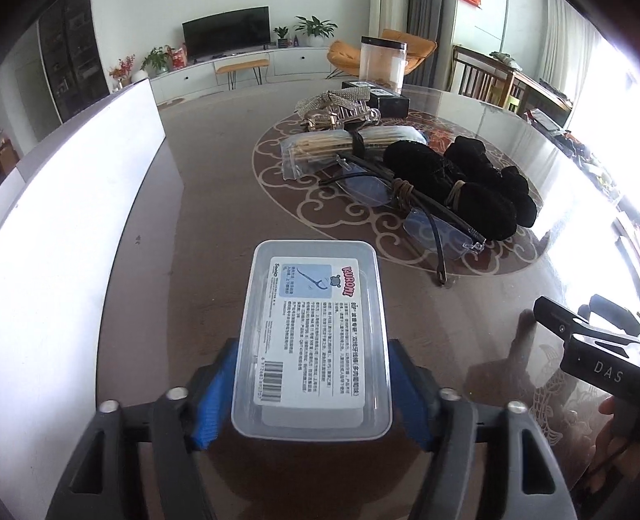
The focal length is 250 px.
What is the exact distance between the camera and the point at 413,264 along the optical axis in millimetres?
153

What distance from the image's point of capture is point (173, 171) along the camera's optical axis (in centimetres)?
22.0

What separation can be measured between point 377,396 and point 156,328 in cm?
12.3

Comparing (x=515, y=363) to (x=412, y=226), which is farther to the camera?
(x=412, y=226)

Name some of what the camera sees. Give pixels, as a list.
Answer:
- white box wall (70, 190)
- clear plastic floss-pick box (312, 334)

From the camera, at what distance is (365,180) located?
187mm

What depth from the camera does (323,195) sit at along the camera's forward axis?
0.190 metres

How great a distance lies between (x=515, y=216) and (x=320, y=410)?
18.7 centimetres

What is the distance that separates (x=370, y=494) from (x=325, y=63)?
294.0cm

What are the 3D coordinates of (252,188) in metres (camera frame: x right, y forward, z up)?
(-0.054, 0.196, 0.059)

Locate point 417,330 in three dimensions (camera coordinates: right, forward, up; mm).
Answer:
(53, 126, -37)

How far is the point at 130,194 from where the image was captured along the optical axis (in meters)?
0.185

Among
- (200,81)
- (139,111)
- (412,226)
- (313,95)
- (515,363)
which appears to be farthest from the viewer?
(200,81)

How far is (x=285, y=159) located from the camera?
204 millimetres

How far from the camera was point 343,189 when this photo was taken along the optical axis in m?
0.195

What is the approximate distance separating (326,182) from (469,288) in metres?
0.133

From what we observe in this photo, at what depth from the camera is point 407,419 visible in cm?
7.1
